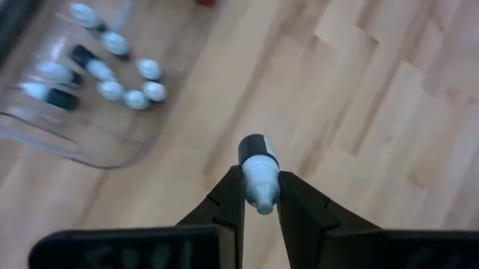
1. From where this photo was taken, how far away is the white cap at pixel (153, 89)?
23.2 centimetres
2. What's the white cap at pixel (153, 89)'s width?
2.2 centimetres
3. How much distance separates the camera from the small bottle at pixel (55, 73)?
21.8 centimetres
